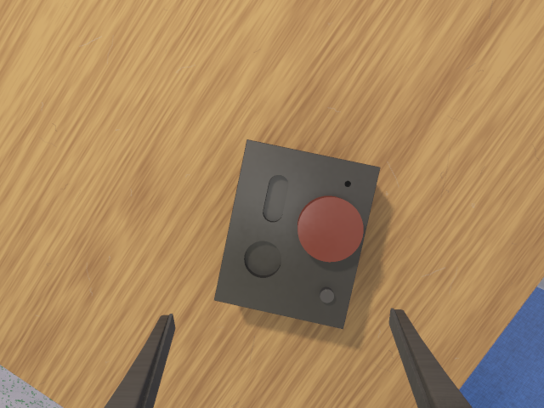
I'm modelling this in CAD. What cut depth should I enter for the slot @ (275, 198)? 8 mm
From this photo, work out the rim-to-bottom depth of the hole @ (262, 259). 8 mm
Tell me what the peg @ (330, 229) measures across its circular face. 48 mm
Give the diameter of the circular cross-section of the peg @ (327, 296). 11 mm
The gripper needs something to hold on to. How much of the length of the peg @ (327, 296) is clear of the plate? 7 mm
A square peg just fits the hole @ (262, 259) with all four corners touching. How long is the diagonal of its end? 30 mm
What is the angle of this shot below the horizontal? 85°
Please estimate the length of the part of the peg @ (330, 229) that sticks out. 20 mm
